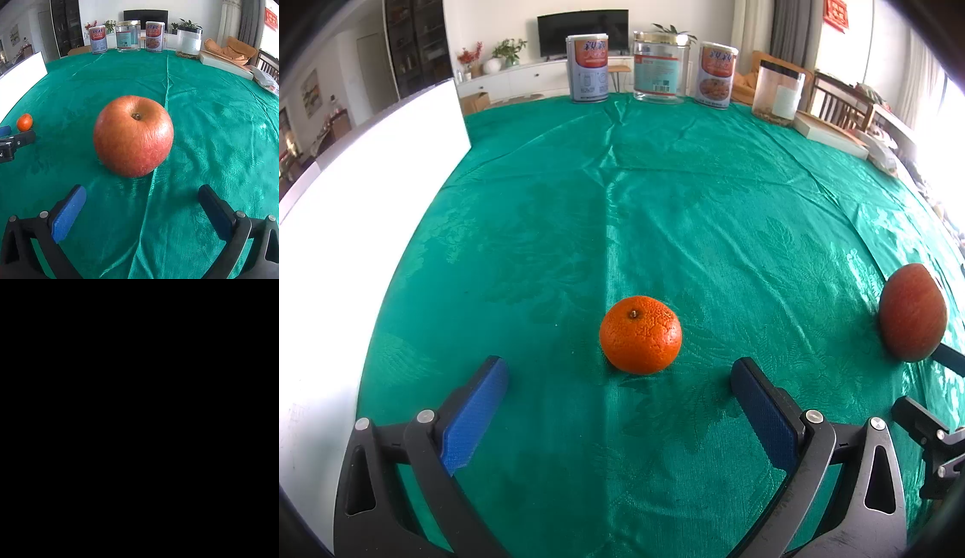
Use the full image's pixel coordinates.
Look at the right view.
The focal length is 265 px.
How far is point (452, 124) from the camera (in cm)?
21.1
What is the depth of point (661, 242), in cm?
16.0
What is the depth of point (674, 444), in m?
0.09
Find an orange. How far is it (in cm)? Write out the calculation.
Pixel: (640, 334)
Opposite edges: (604, 317), (677, 354)
Apparent span = sqrt((677 - 604)^2 + (354 - 317)^2) = 82 px
Physical span ≈ 3.3 cm
Distance = focal length * physical span / apparent span = 265 * 3.3 / 82 = 10.7 cm
